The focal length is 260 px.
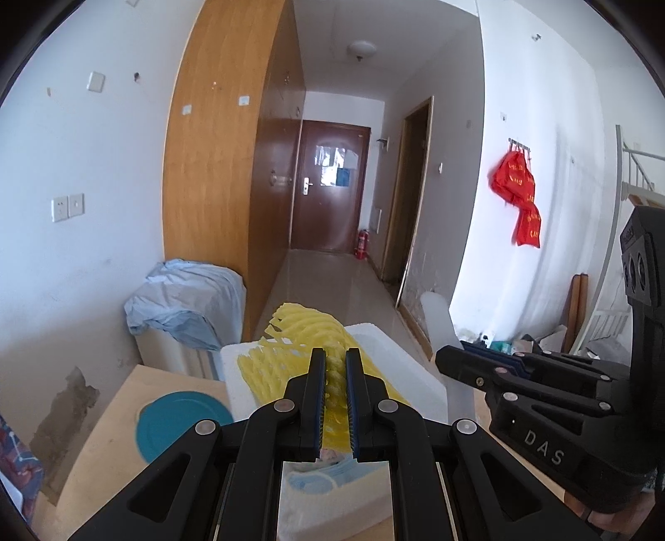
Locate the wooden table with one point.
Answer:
(108, 420)

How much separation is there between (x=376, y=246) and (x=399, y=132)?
1511mm

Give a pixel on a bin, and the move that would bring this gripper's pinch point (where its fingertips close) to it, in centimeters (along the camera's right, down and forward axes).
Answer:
(187, 300), offset (-68.2, 1.3, 92.3)

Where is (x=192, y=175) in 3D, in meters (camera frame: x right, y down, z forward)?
(-0.800, -0.644, 1.182)

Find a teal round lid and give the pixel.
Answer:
(179,425)

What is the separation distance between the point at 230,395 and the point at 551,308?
7.937 feet

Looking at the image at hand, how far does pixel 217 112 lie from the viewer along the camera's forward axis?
1050 millimetres

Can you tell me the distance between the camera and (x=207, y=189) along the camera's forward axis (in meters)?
1.23

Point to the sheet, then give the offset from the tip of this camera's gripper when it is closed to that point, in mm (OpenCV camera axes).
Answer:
(437, 321), offset (74, -12, 43)

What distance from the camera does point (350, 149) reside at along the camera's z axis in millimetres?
3365

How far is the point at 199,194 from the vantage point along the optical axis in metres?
1.23

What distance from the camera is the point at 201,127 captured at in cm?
107.2

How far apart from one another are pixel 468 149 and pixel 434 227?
665 mm

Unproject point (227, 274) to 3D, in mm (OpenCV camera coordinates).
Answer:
(-597, -87, 1341)

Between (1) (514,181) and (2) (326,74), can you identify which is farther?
(2) (326,74)

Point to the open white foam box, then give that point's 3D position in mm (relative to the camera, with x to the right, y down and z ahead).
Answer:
(416, 379), at (78, 85, 224)

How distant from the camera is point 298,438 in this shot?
6.5cm

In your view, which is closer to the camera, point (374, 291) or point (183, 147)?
point (183, 147)

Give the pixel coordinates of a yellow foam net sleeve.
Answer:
(291, 354)

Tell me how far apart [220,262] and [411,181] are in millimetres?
2114

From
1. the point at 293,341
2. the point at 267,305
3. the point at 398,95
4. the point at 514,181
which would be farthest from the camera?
the point at 398,95

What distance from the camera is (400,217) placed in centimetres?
268.7

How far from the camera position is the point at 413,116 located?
2.10 m
